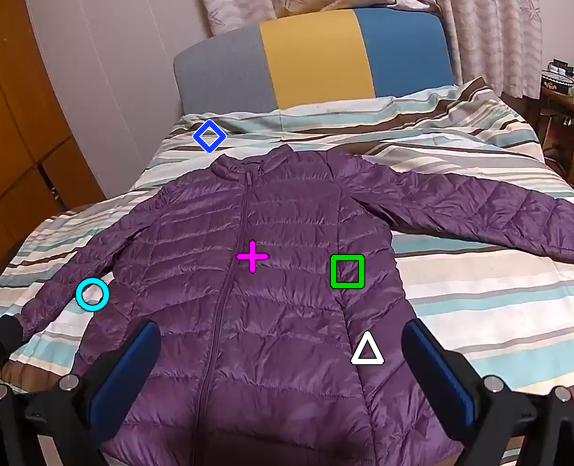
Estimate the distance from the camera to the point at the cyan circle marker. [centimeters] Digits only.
42.8
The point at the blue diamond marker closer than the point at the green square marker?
nope
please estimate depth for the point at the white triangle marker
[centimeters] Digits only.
26.9
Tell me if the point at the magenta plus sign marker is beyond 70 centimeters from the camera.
nope
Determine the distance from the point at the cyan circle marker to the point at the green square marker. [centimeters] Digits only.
43.2
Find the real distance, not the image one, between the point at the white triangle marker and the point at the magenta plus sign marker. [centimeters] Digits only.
20.5
